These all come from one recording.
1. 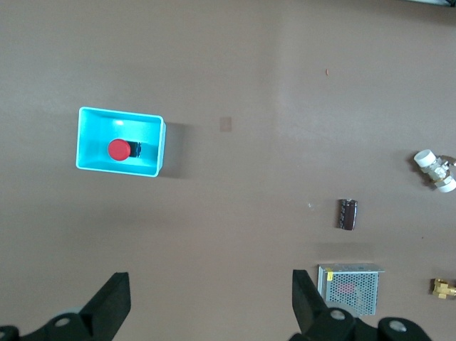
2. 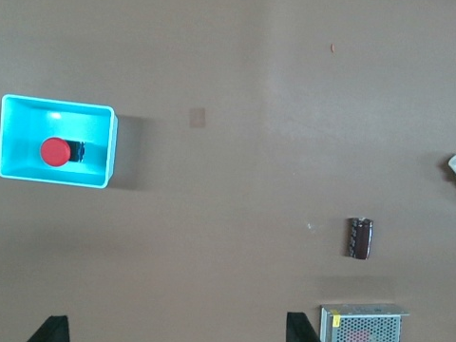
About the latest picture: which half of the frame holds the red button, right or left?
left
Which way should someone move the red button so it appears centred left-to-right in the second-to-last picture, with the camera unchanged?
right
